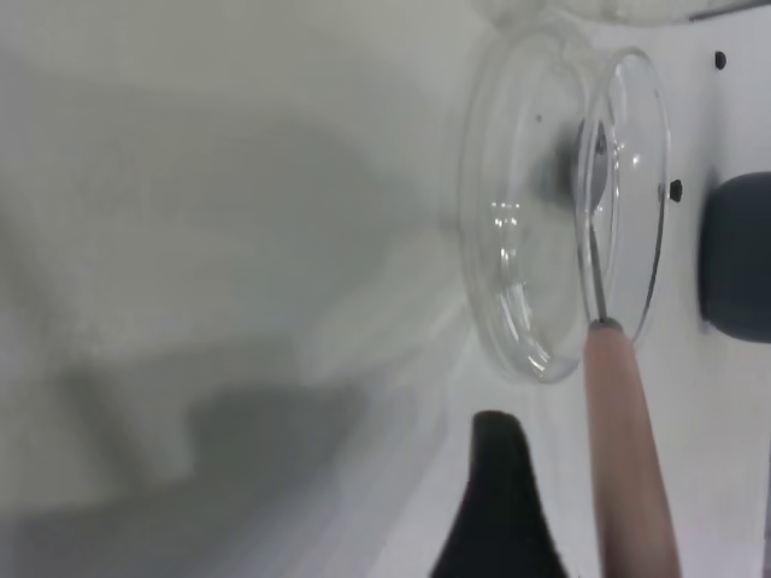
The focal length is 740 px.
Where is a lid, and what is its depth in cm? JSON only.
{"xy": [534, 119], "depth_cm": 19.6}
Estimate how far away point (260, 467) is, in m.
0.116
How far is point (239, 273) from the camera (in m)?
0.109
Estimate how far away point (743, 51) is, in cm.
47.8
